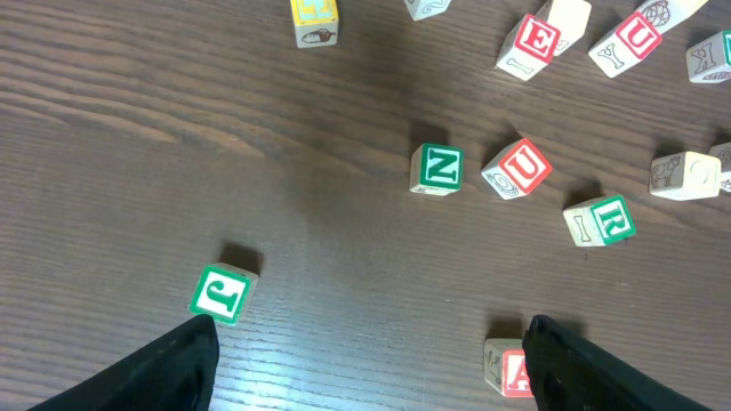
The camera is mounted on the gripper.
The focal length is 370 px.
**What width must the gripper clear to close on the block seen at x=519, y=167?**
0.039 m

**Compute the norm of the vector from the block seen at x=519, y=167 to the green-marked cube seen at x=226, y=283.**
0.207 m

